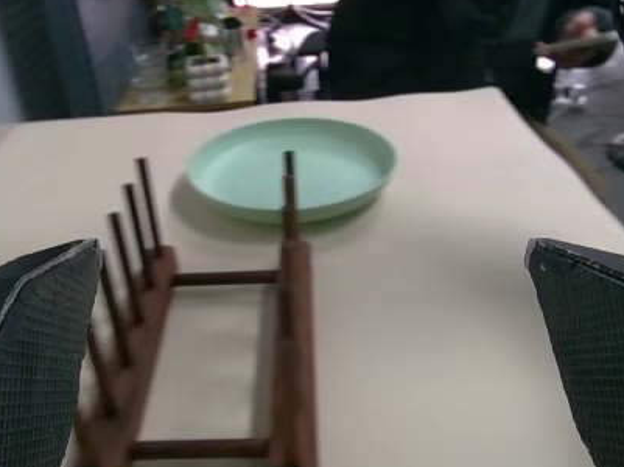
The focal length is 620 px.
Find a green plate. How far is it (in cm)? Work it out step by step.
Position in the image: (344, 164)
Edges: (189, 170), (392, 170)
Apparent size = 392 - 189 = 203 px
True size ≈ 18.4 cm
Depth = focal length · true size / apparent size = 620 · 18.4 / 203 = 56.2 cm
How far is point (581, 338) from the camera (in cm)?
8.7
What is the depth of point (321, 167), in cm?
58.8
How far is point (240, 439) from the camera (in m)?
0.306
